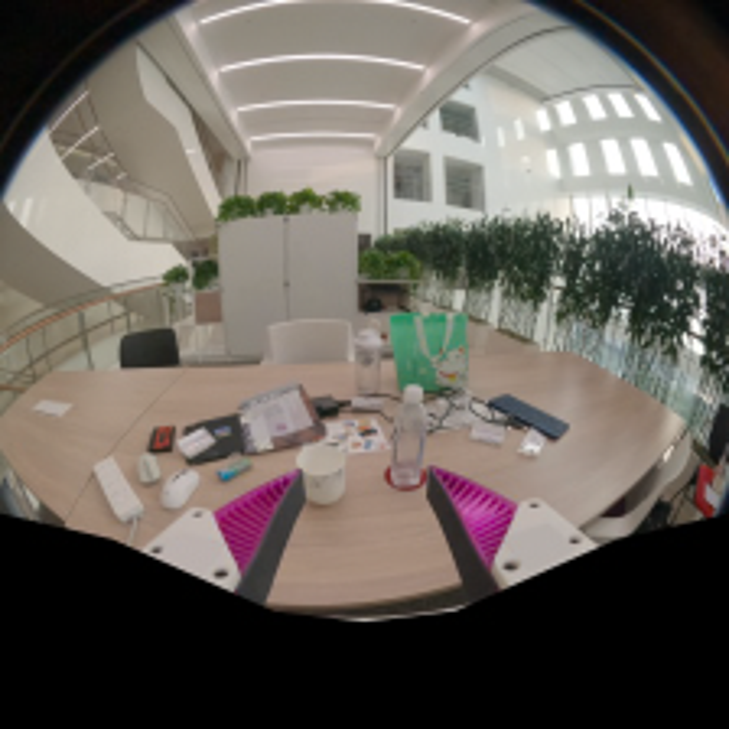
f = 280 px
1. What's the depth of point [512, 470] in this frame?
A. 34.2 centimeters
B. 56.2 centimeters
B.
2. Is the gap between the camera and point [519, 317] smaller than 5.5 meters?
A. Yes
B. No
A.
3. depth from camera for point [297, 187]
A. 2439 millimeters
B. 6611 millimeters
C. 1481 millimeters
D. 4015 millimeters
B.
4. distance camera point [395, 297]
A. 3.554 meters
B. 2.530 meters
A.
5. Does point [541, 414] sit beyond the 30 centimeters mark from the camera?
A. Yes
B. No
A.
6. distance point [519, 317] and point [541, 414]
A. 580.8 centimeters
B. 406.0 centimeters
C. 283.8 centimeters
C.
